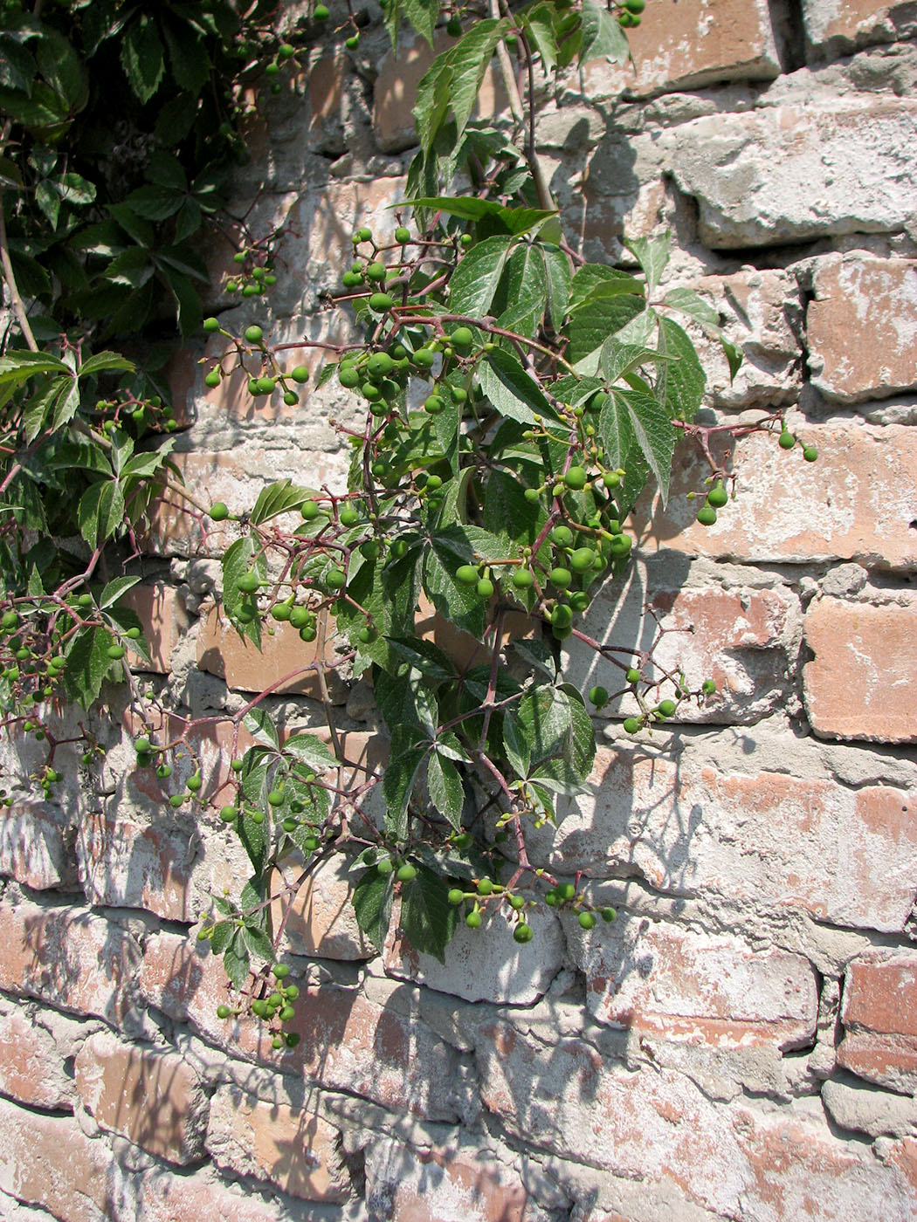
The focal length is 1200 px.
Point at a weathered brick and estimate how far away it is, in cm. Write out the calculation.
Location: (321, 1029)
Edge pixels: (141, 971), (451, 1090)
Size in pixels = sqrt((451 - 141)**2 + (1090 - 971)**2) = 332 px
Physical size ~ 23.8 cm
Distance = focal length * physical size / size in pixels = 1200 * 23.8 / 332 = 86.0 cm
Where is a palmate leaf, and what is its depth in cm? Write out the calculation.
Location: (456, 81)
Edge pixels: (421, 148), (494, 18)
Size in pixels = sqrt((494 - 421)**2 + (148 - 18)**2) = 149 px
Physical size ~ 8.9 cm
Distance = focal length * physical size / size in pixels = 1200 * 8.9 / 149 = 71.7 cm
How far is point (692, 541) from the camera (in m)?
0.75
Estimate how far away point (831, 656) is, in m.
0.71
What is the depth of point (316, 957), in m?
0.88
